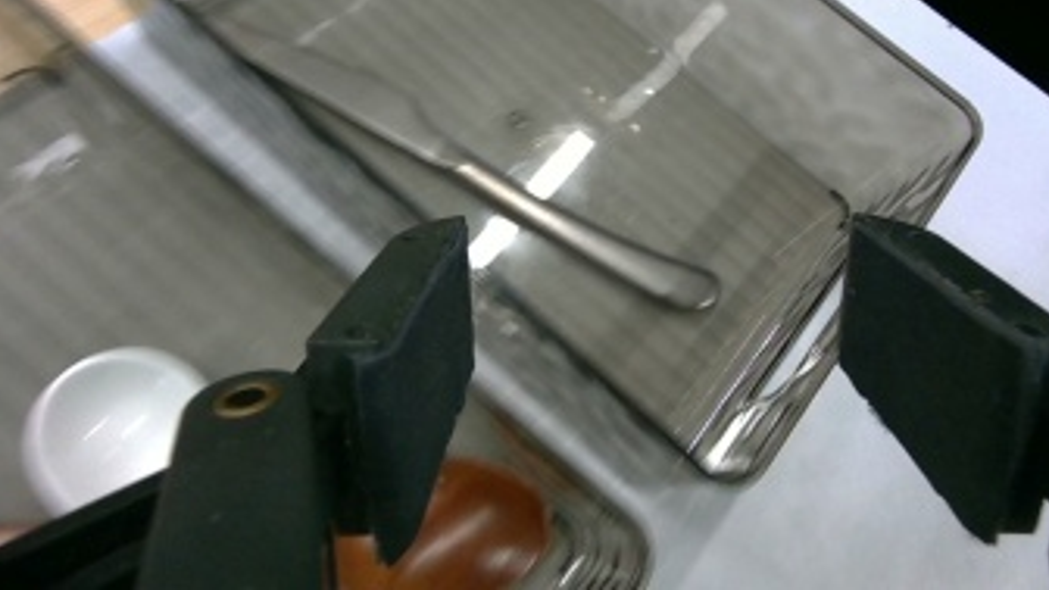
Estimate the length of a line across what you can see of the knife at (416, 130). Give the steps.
True size ≈ 21.7 cm
Endpoints: (231, 21), (712, 305)
Apparent size = √((712 − 231)² + (305 − 21)²) = 559 px
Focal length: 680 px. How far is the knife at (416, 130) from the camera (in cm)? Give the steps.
Distance = focal length × true size / apparent size = 680 × 21.7 / 559 = 26.4 cm
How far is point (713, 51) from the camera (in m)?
0.284
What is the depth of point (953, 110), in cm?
22.6
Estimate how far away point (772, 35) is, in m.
0.258
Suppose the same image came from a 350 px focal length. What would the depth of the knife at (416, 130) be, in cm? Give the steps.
Distance = focal length × true size / apparent size = 350 × 21.7 / 559 = 13.6 cm
